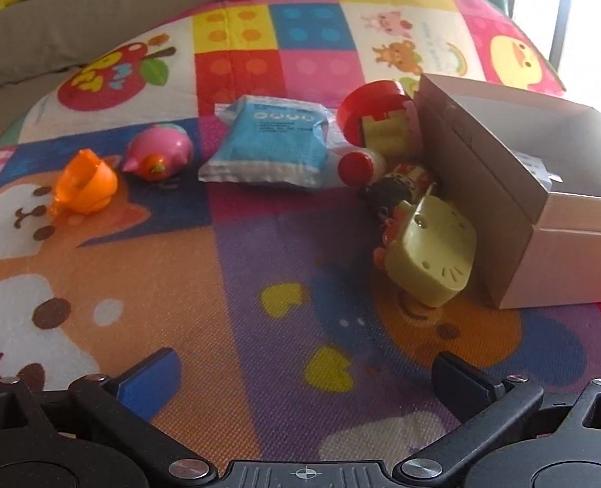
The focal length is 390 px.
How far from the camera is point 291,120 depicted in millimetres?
251

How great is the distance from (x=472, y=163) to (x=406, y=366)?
0.121 metres

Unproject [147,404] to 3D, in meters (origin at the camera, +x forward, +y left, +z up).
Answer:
(0.104, 0.046, -0.047)

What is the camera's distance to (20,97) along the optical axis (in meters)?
0.794

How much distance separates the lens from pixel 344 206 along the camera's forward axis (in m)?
0.251

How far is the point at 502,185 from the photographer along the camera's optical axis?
177 millimetres

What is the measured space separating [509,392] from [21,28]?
4.693ft

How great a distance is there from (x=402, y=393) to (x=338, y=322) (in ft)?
0.146

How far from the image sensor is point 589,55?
1875 millimetres

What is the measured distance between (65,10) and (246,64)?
37.88 inches

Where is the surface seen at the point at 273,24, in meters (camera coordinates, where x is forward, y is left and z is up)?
(0.443, 0.034, 0.278)

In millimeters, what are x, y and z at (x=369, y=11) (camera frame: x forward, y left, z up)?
(480, -95, 327)

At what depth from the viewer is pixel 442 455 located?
0.208ft

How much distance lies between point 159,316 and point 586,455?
0.173 metres

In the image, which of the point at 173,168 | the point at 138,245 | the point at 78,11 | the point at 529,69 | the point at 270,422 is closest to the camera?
the point at 270,422

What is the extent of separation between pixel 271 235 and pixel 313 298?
5.5 cm

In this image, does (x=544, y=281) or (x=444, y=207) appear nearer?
(x=544, y=281)

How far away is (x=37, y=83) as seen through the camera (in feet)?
2.893

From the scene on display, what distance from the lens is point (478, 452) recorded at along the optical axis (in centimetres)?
6.3

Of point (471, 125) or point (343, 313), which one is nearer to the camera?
point (343, 313)

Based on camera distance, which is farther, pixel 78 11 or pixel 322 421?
pixel 78 11

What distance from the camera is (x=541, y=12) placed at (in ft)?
7.153

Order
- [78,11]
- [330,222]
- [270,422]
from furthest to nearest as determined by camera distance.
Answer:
[78,11] → [330,222] → [270,422]
